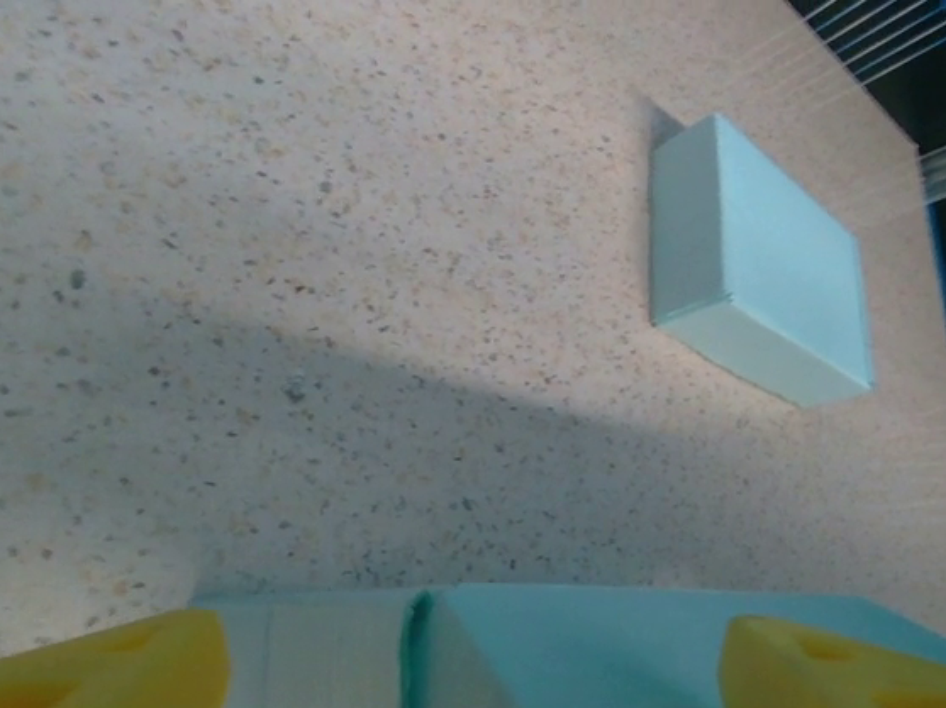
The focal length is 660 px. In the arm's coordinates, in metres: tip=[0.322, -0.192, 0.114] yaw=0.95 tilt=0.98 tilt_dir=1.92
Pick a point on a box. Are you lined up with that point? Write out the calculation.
Box: pixel (597, 680)
Spot straight below the gripper: (458, 646)
Error right in the picture ≈ 0.017 m
Error up in the picture ≈ -0.004 m
Picture right, in the arm's axes = (cos(yaw), sin(yaw)) = (cos(0.95), sin(0.95)) = (0.582, 0.813)
Picture up, in the arm's axes = (-sin(yaw), cos(yaw)) = (-0.813, 0.582)
Move = error right × picture right + error up × picture up = 0.017 × (0.582, 0.813) + (-0.004) × (-0.813, 0.582) = (0.013, 0.011) m
New position = tip + move = (0.322, -0.192) + (0.013, 0.011) = (0.335, -0.181) m
Distance to move = √(0.013² + 0.011²) = 0.017 m
Lined up (within 0.02 m)? 0.017 < 0.02, so yes
